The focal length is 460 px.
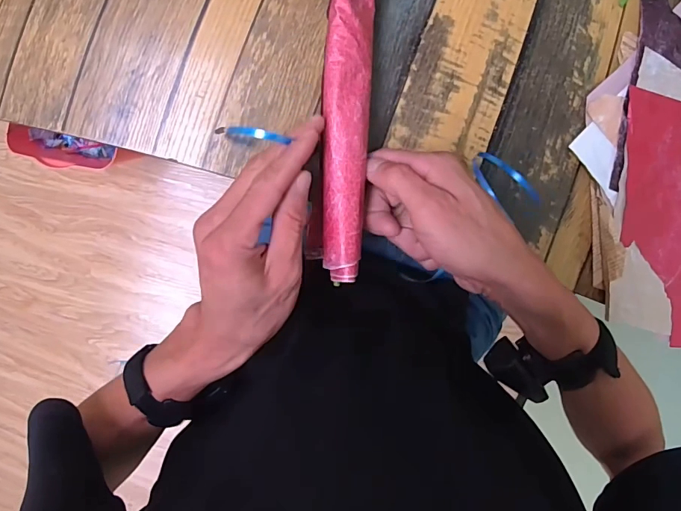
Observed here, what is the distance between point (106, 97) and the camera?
31.1 centimetres

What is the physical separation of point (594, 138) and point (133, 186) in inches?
39.58

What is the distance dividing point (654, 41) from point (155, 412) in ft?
1.730

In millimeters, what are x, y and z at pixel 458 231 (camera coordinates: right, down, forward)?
(70, -15, 269)

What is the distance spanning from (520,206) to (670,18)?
0.257 metres

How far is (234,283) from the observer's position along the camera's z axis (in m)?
0.255

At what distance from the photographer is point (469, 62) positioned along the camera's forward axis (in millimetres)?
330

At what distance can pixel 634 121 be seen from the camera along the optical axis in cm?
33.8

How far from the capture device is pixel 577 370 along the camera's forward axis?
0.308 meters

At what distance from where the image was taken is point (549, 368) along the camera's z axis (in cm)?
32.7

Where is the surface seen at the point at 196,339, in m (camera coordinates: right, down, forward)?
(-0.096, 0.055, 0.295)

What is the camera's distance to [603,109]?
1.106ft

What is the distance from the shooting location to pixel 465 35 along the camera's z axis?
32.6cm

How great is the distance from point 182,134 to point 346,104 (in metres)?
0.125

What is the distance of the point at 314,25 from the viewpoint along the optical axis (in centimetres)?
31.5

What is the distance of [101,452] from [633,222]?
1.634 ft

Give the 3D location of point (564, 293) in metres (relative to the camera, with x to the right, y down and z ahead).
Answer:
(0.152, 0.024, 0.288)
